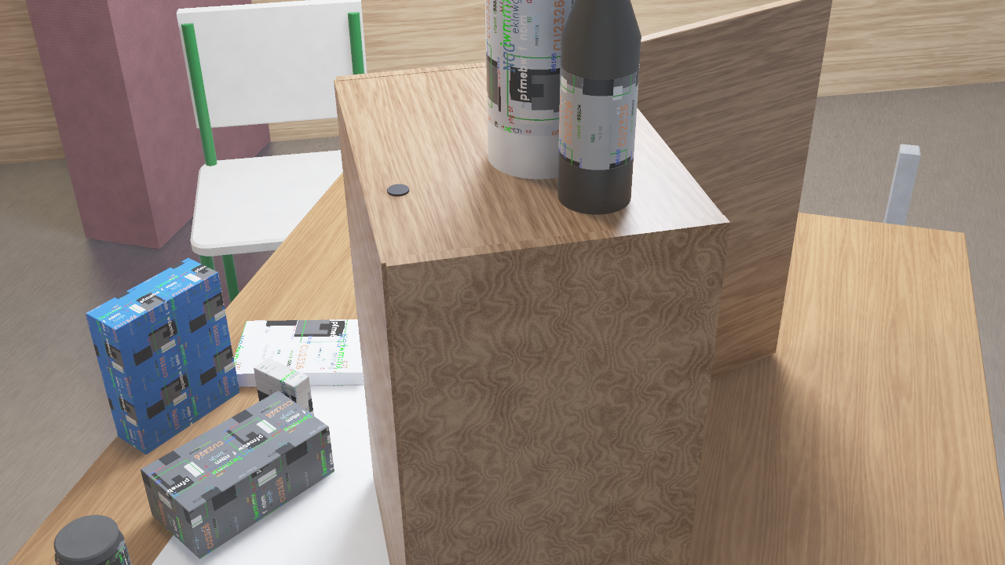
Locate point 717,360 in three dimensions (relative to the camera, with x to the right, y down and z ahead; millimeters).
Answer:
(302, 110, 1542)

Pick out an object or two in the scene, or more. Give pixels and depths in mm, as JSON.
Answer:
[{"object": "box", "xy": [238, 472], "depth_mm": 1304}, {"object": "book", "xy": [303, 350], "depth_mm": 1594}]

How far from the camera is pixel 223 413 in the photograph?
4.974 feet

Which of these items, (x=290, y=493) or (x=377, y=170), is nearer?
(x=377, y=170)

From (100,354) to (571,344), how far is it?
0.758 m

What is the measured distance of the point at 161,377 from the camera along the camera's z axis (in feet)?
4.667

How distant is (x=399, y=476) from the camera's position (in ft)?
3.067

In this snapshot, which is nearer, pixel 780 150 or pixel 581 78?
pixel 581 78

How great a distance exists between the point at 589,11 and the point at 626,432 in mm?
370

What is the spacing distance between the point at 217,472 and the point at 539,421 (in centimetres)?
54.0

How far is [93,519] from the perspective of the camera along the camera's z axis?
1.215 m

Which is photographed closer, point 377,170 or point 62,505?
point 377,170

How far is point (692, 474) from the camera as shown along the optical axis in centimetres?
100.7

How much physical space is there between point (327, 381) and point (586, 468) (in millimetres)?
673

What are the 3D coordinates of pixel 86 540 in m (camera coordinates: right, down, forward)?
(-0.451, 0.280, 1.189)

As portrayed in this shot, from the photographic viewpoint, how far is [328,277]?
1.803 meters

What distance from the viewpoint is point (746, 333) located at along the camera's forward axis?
1550 mm

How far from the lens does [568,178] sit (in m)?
0.869
